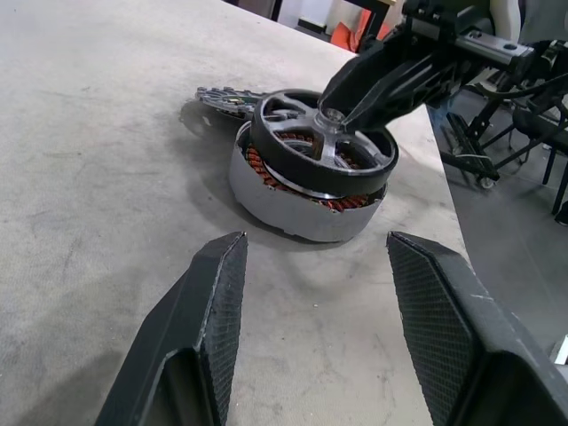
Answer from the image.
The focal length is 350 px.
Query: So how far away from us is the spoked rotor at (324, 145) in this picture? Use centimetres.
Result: ~18.5 centimetres
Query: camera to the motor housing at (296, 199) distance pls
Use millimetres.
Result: ~165 millimetres
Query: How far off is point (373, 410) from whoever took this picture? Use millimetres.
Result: ~126 millimetres
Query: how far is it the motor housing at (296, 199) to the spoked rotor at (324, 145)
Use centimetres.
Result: ~3.8 centimetres
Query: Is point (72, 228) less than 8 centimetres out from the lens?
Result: no
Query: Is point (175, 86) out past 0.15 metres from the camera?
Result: yes
